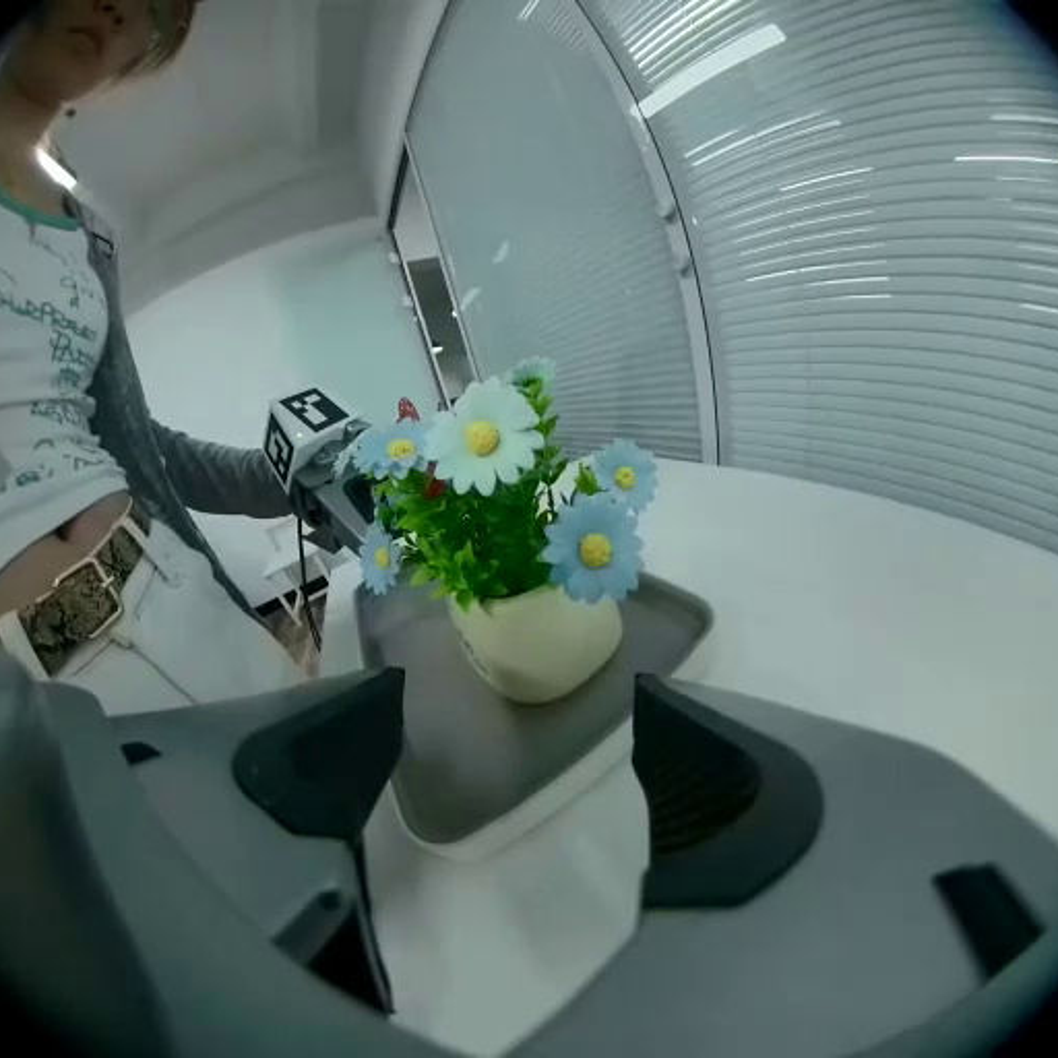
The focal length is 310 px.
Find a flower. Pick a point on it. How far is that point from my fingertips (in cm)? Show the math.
Where the fingertips would meet: at (503, 670), depth ≈ 10.7 cm
Flower: at (594, 546), depth ≈ 10.6 cm
Forward = object depth - fingertip depth = 10.6 - 10.7 = -0.1 cm
Right of the fingertips ≈ 3.1 cm
Down from the fingertips ≈ -4.5 cm
Total distance = sqrt(forward^2 + right^2 + down^2) = sqrt((-0.1)^2 + 3.1^2 + (-4.5)^2) = 5.5 cm
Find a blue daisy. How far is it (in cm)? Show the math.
Pixel: (379, 552)
Edge pixels: (380, 525), (380, 594)
Span in the image = 594 - 525 = 69 px
Real span ≈ 3.4 cm
Distance = focal length * real span / span in the image = 310 * 3.4 / 69 = 15.3 cm
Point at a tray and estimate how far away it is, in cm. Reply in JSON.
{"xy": [478, 751], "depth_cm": 16.0}
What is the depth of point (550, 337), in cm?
82.4
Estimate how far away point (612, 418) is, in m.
0.764
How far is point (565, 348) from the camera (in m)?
0.793
